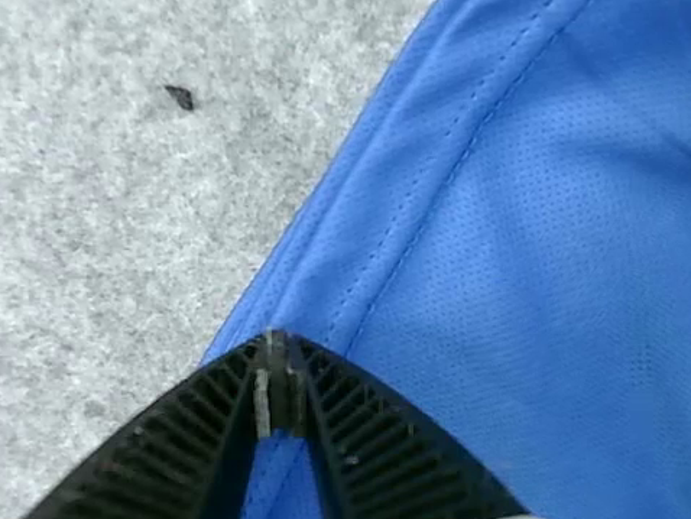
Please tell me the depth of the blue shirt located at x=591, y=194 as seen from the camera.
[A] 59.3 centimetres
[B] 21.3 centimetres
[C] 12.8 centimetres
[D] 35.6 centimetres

C

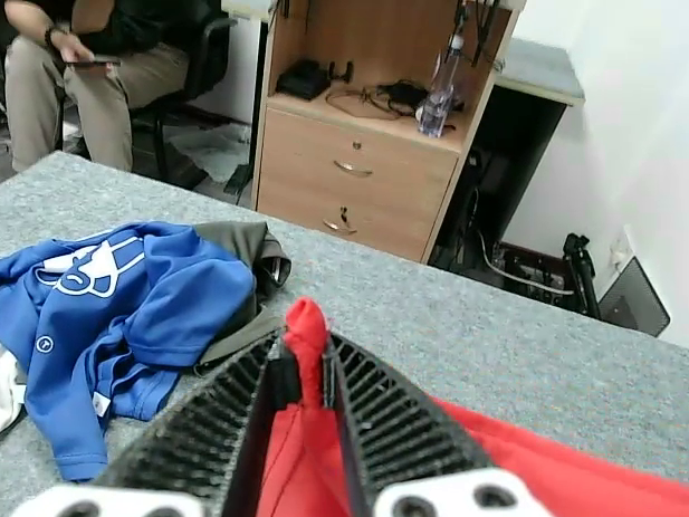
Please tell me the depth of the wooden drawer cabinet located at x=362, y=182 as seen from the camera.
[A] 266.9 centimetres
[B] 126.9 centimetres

B

